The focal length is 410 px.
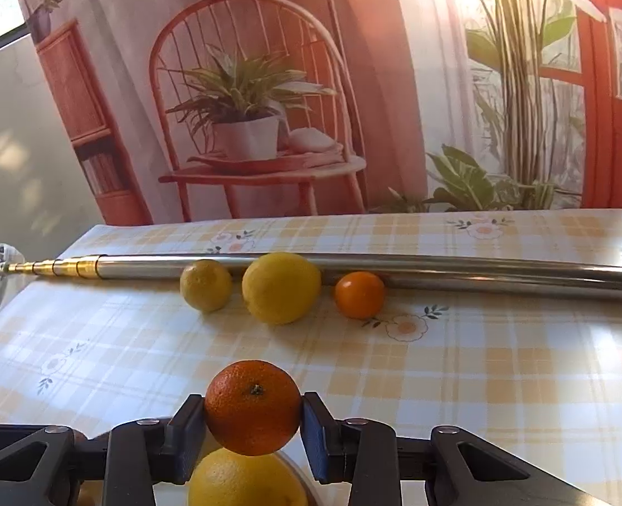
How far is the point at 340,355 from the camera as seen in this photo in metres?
0.29

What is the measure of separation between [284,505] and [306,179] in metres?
0.69

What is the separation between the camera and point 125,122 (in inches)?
33.26

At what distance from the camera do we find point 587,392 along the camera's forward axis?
21.5 centimetres

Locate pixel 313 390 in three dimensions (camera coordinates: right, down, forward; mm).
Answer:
(3, 90, 267)

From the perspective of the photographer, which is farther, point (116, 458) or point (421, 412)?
point (421, 412)

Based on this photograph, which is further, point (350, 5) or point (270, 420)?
point (350, 5)

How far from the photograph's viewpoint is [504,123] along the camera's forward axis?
60.3 centimetres

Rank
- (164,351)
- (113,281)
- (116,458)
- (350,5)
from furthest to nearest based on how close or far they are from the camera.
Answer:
1. (350,5)
2. (113,281)
3. (164,351)
4. (116,458)

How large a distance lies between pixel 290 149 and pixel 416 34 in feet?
1.06

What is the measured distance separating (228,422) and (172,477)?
36mm

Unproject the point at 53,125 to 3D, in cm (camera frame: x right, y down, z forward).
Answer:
(-77.3, -42.2, 107.2)

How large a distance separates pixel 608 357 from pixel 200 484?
27.3cm

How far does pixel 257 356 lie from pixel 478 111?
0.54 m

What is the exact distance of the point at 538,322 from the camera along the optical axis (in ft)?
0.91

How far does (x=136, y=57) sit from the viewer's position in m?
0.74

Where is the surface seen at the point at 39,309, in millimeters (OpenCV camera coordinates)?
(-331, 62, 432)

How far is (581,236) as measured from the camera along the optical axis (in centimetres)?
36.5

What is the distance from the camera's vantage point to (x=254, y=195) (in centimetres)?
85.5

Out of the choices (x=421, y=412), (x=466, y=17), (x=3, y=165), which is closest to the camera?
(x=421, y=412)

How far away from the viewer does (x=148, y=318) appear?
1.223ft

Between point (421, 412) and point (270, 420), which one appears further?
point (421, 412)

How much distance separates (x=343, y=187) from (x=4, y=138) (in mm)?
1052
